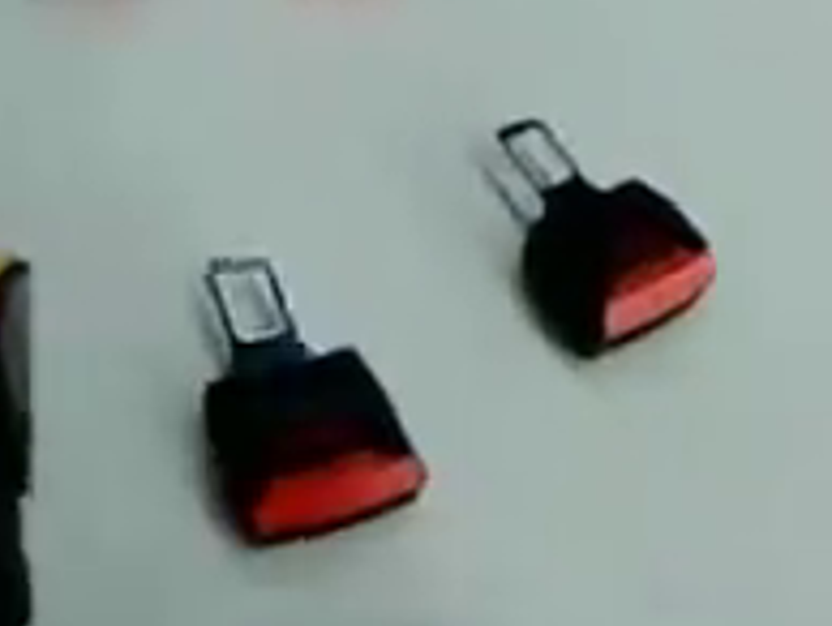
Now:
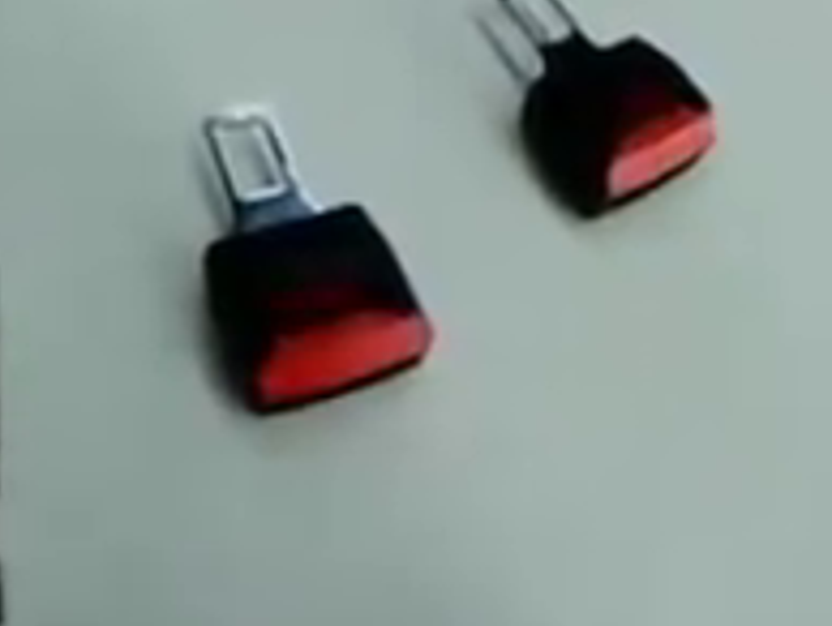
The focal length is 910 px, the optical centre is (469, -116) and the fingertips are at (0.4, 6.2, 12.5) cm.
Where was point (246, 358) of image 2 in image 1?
[243, 493]
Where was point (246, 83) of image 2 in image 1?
[249, 227]
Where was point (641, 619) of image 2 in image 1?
out of view
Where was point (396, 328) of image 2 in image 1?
[390, 467]
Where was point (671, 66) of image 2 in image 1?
[668, 207]
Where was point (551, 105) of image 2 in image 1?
[549, 247]
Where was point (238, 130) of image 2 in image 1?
[239, 273]
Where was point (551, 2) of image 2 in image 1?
[551, 145]
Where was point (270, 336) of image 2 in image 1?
[267, 473]
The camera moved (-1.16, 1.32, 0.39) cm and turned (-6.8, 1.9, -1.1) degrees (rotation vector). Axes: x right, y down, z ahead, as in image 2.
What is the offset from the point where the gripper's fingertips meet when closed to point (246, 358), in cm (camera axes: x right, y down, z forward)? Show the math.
In image 1: (243, 493)
Lens distortion: too large to triangulate
Estimated depth ≈ 20.0 cm
Right of the camera ≈ -5.6 cm
Down from the camera ≈ 11.8 cm
Offset = (right, down, depth) - fingertips = (-5.6, 11.8, 20.0) - (0.4, 6.2, 12.5) = (-6.0, 5.6, 7.5) cm
Between the fingers? no
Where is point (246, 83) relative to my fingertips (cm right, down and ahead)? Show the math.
In image 1: (249, 227)
Lens distortion: too large to triangulate
Estimated depth ≈ 27.8 cm
Right of the camera ≈ -7.1 cm
Down from the camera ≈ 6.3 cm
Offset = (right, down, depth) - fingertips = (-7.1, 6.3, 27.8) - (0.4, 6.2, 12.5) = (-7.5, 0.1, 15.3) cm
Between the fingers? no
